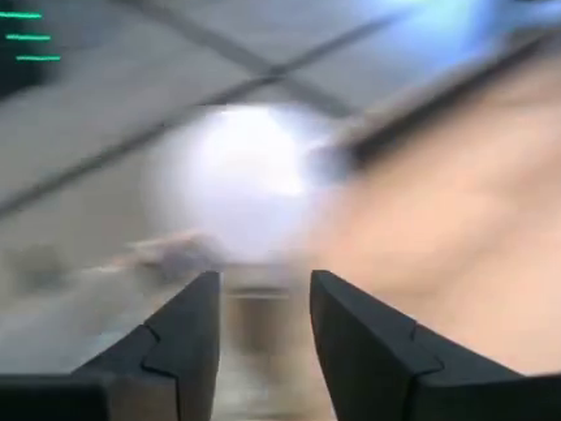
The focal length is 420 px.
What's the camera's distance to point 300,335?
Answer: 229 mm, roughly.
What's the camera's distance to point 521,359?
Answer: 237 mm, roughly.
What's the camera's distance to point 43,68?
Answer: 2299 mm, roughly.
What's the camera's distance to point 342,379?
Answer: 85 mm, roughly.
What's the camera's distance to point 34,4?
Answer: 2159 mm, roughly.
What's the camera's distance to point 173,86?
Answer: 2224 mm, roughly.
